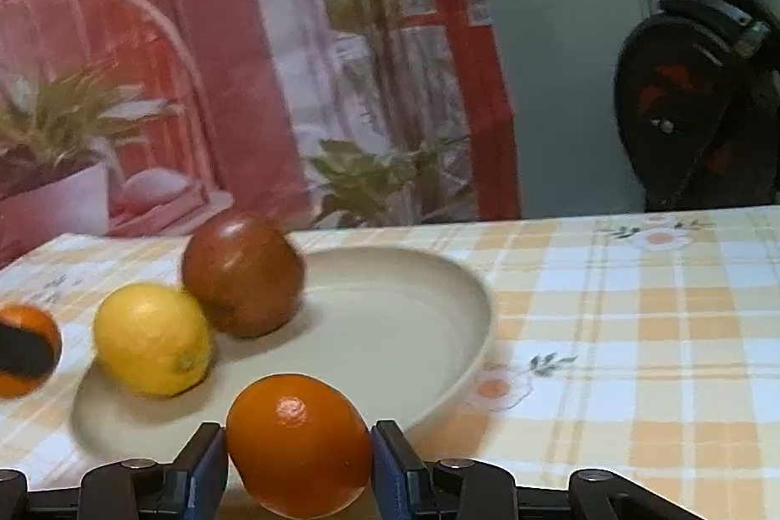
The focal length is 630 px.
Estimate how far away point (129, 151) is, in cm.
74.3
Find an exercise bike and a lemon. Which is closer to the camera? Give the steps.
Exercise bike: pixel (748, 79), depth ≈ 86.1 cm
Lemon: pixel (152, 342), depth ≈ 27.6 cm
Compare the depths: 27.6 < 86.1
Closer to the camera: lemon
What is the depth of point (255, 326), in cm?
31.5
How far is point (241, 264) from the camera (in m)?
0.308
